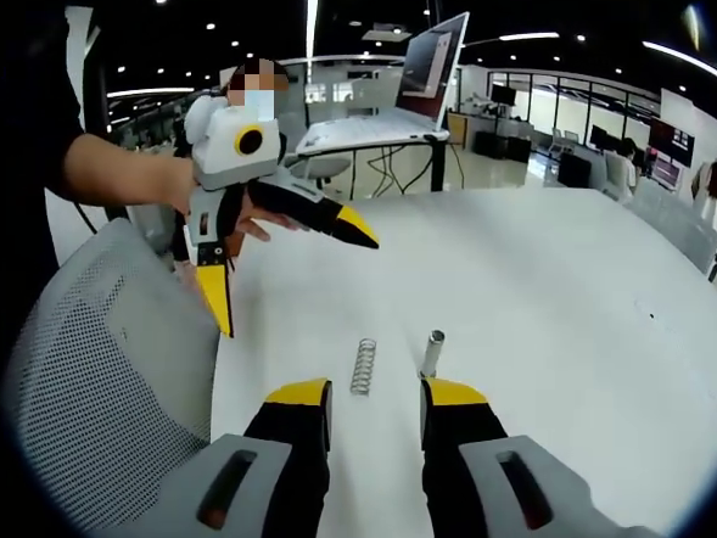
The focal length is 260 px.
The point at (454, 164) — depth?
Roughly 350.1 cm.

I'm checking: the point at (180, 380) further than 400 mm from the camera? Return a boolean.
False

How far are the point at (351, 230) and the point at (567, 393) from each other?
Roughly 26.5 cm.

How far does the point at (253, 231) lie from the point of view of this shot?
Roughly 27.4 cm.

